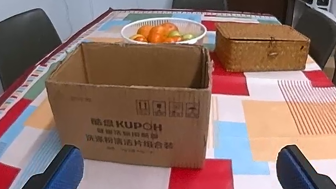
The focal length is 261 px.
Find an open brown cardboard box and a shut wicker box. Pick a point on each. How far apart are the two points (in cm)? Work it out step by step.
Open brown cardboard box: pixel (130, 119), depth ≈ 34.7 cm
Shut wicker box: pixel (261, 46), depth ≈ 66.8 cm
Offset across the image ≈ 31.1 cm
Depth offset = 66.8 - 34.7 = 32.1 cm
Straight-line distance = √(offset across the image² + depth offset²) = √(31.1² + 32.1²) = 44.7 cm
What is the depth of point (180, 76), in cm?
47.4
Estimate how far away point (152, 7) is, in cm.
216.0
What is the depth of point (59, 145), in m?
0.427
